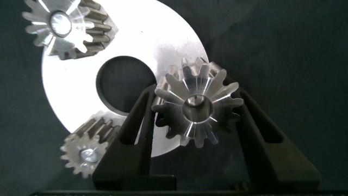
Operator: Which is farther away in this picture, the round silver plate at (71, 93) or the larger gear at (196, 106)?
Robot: the round silver plate
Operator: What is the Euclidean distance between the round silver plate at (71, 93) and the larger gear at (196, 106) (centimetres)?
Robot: 11.0 cm
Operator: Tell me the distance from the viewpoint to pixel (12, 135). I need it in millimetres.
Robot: 168 mm
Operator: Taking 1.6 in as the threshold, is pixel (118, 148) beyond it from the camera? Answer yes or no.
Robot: yes
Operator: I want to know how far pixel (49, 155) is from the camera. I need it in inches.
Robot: 6.8 in
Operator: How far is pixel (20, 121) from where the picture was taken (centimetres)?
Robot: 16.3 cm
